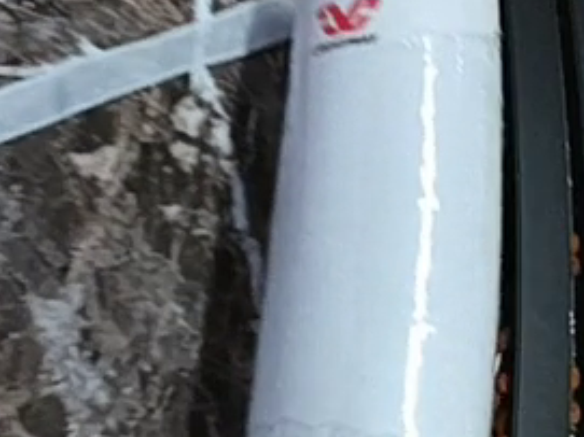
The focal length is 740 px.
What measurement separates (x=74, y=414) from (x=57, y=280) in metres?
0.04

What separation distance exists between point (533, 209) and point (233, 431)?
128 mm

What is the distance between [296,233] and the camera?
0.19 metres

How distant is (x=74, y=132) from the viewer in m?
0.24

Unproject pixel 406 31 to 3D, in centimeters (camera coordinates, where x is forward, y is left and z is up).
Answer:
(19.1, -3.1, 4.9)

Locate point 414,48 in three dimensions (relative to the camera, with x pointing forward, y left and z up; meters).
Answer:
(0.189, -0.033, 0.044)

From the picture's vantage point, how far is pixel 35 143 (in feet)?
0.77

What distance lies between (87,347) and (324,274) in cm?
8.5

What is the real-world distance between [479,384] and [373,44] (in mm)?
92

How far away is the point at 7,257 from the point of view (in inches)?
8.77

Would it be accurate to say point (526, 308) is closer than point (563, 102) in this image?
Yes

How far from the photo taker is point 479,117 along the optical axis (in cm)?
19.1

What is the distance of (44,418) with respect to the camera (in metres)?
0.21

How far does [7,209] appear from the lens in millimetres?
227

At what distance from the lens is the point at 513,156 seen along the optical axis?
0.26 m

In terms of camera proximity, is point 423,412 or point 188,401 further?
point 188,401

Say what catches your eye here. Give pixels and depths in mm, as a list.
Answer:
- white tube (376,319): 172 mm
